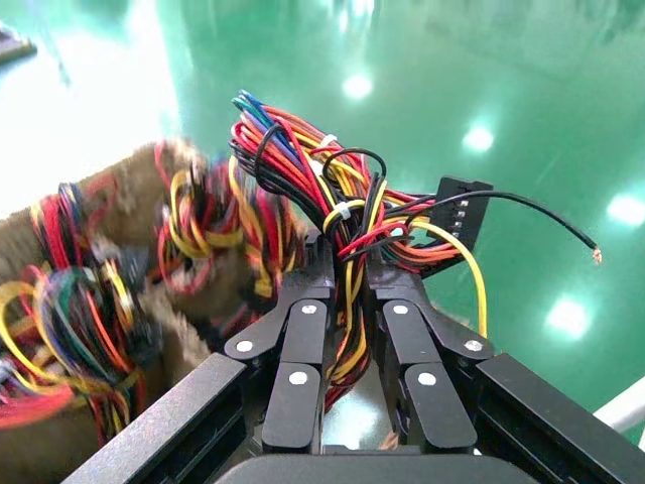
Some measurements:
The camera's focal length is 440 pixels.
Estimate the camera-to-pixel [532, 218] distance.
1.55 m
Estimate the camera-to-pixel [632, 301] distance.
1.32 m
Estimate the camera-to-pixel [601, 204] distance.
1.58 m
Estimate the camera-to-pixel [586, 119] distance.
1.90 m
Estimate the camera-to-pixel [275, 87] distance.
2.12 m
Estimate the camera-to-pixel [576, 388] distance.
1.15 m
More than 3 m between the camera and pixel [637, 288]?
no
